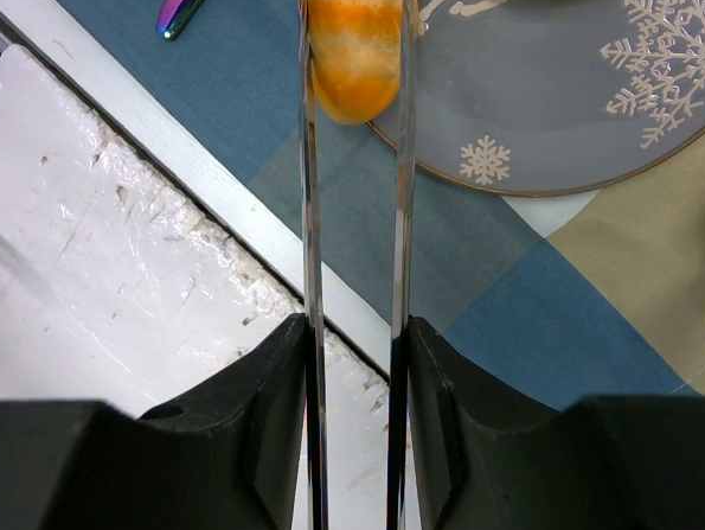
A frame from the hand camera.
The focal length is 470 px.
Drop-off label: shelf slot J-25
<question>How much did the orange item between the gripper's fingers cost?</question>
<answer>I can't tell its price from a photo.</answer>
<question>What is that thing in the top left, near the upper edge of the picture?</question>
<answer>It's the end of a shiny object with a purple, blue and green metallic sheen.</answer>
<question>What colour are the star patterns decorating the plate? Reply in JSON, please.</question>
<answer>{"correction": "The patterns are snowflakes, not stars", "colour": "white"}</answer>
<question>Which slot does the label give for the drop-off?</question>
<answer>Slot J-25</answer>
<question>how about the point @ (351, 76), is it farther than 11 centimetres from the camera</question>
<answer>yep</answer>
